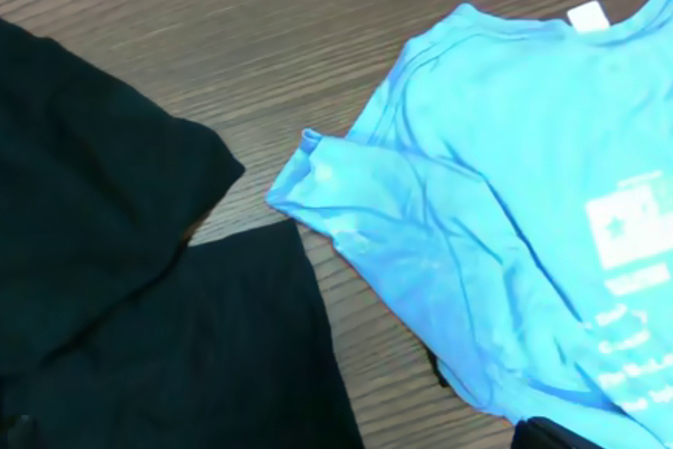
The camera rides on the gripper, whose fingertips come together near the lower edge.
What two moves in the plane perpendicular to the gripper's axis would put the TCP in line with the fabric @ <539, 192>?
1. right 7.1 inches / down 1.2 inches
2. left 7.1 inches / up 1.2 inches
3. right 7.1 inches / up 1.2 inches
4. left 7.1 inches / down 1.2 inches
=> 1
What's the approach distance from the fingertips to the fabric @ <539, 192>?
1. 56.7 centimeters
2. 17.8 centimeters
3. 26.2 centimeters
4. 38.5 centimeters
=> 3
